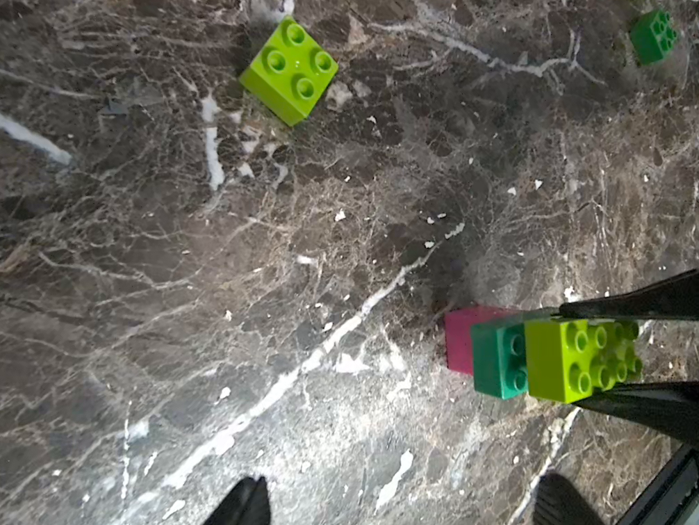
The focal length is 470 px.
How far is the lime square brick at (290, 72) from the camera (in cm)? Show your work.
Real span ≈ 3.6 cm
Opposite edges: (265, 103), (316, 42)
Span in pixels = √((316 − 265)² + (103 − 42)²) = 80 px
Depth = focal length × real span ÷ span in pixels = 470 × 3.6 ÷ 80 = 21.1 cm
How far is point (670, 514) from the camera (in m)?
0.41
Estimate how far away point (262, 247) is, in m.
0.22
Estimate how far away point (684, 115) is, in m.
0.47
